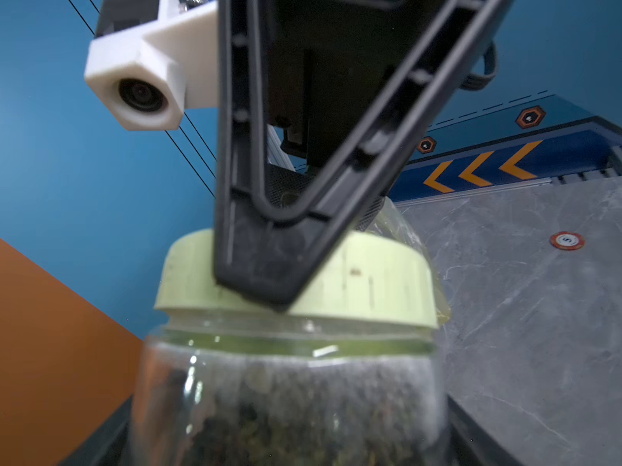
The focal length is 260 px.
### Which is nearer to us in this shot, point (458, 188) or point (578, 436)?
Point (578, 436)

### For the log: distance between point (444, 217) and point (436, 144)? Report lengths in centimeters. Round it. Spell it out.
Eighteen centimetres

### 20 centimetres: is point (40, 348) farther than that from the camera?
Yes

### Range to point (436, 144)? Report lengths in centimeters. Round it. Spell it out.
Sixty-eight centimetres

